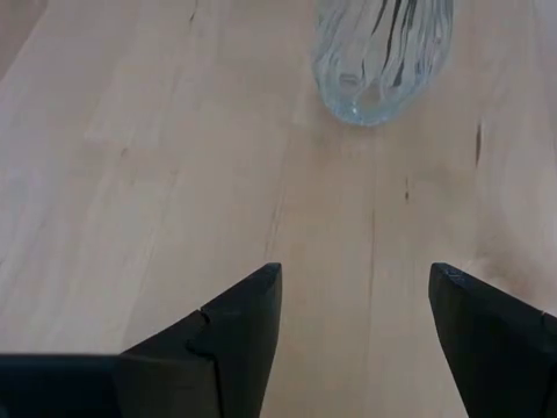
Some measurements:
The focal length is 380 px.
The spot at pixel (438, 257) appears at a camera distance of 166 mm.
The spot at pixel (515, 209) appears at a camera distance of 177 mm.
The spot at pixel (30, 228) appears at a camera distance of 164 mm.
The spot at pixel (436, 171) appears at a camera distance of 184 mm.
